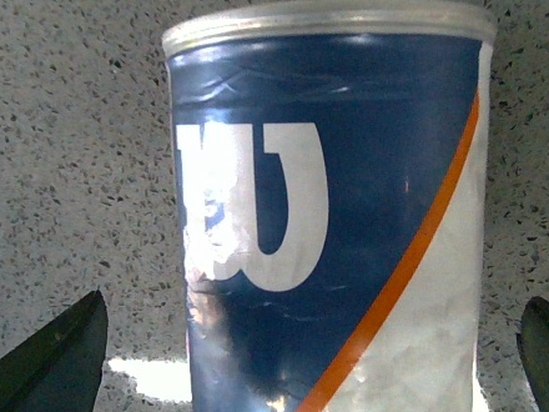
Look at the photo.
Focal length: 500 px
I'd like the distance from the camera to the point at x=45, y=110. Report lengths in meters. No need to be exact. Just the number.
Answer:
0.17
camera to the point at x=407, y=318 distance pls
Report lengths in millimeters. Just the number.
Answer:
88
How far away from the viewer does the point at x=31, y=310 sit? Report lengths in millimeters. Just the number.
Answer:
193
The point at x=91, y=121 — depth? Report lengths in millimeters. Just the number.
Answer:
170
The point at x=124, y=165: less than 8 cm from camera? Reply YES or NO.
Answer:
NO
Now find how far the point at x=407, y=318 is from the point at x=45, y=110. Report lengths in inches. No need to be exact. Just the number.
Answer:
6
